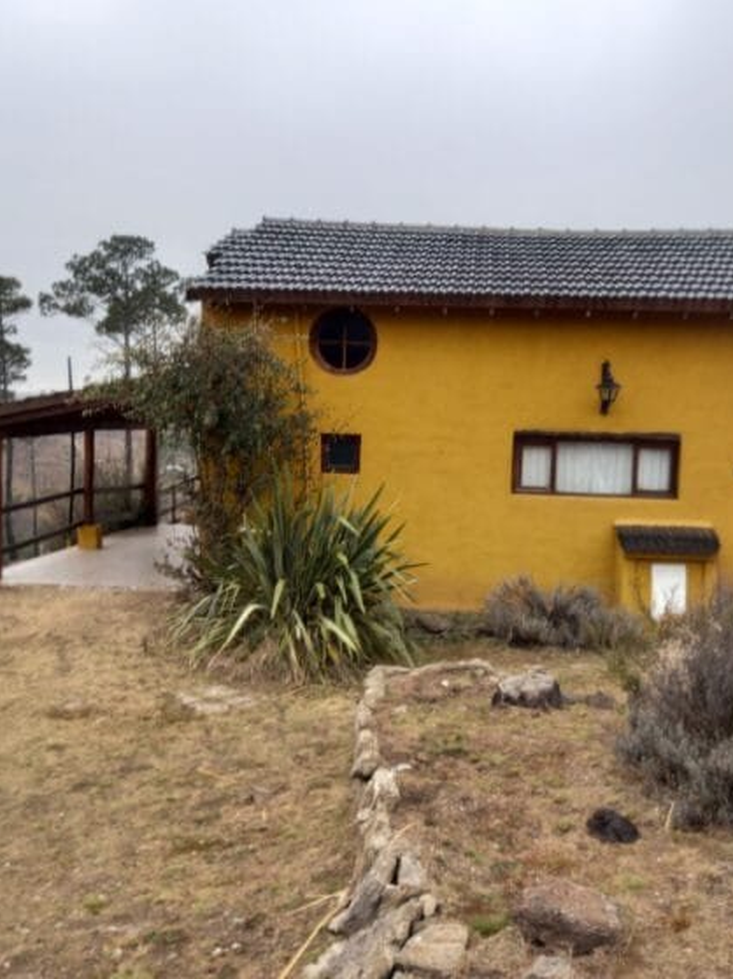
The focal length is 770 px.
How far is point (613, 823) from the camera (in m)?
3.717
